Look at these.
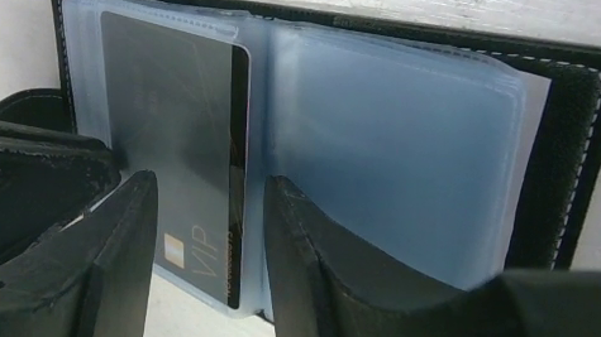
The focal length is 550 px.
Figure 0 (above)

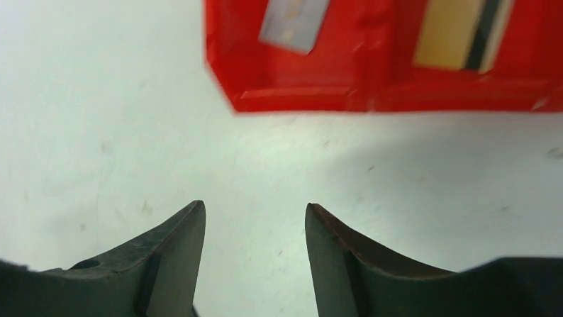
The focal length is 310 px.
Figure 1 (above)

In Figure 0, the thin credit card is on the left.
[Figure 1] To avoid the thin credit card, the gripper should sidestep left.
